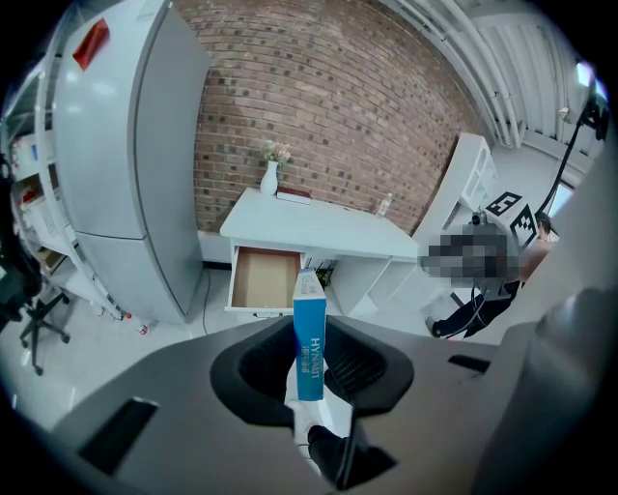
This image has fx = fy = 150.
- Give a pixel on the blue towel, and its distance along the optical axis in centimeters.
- There isn't a blue towel in this view.
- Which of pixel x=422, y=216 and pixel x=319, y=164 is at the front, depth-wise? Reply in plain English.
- Should be pixel x=319, y=164.
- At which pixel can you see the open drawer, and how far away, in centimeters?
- x=263, y=277, 70.5 cm
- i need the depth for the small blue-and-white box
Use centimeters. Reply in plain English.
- Its depth is about 10.3 cm.
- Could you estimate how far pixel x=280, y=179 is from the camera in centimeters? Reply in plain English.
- Somewhere near 99.8 cm.
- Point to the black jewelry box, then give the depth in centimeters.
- This image doesn't seem to have a black jewelry box in it.
